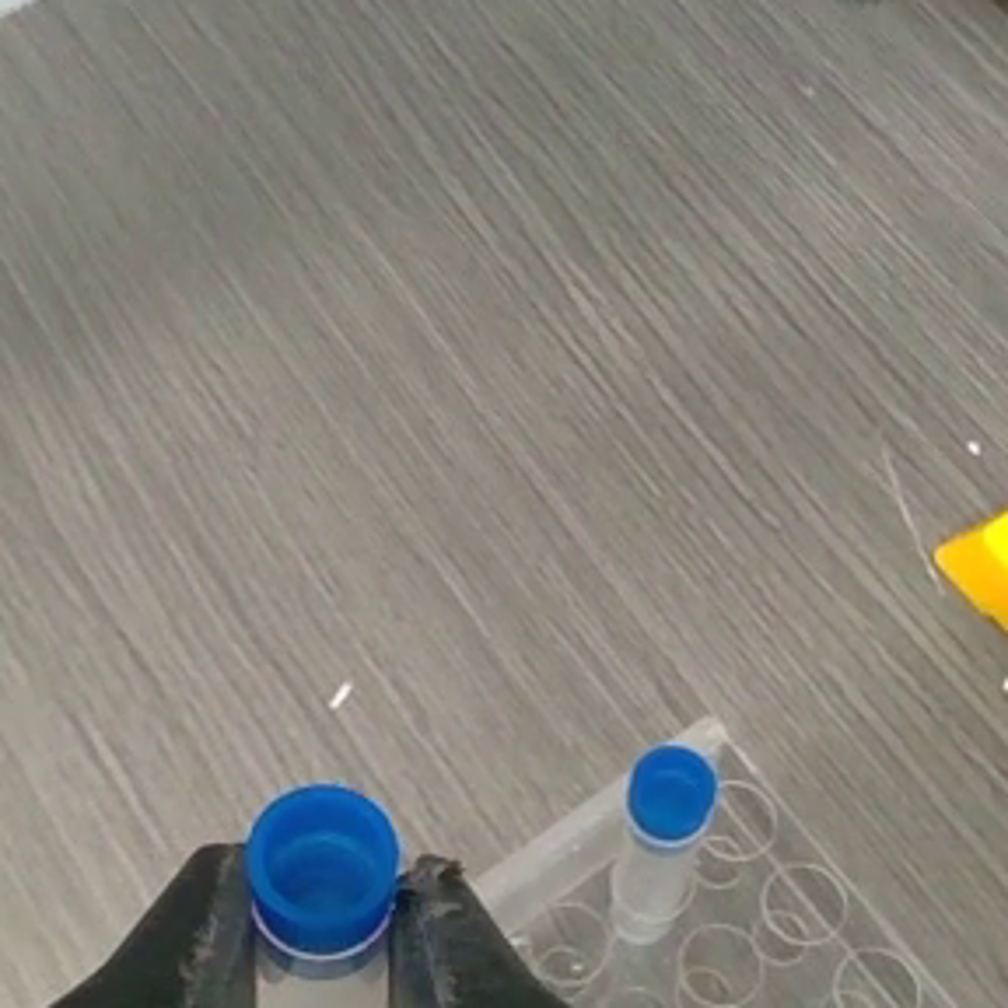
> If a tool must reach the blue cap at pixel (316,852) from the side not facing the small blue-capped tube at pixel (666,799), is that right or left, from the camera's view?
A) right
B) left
B)
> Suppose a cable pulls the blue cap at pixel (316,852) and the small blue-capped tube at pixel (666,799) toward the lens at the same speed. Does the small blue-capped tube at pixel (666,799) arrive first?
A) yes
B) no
B)
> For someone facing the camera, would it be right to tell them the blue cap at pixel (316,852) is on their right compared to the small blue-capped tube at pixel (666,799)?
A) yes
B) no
A)
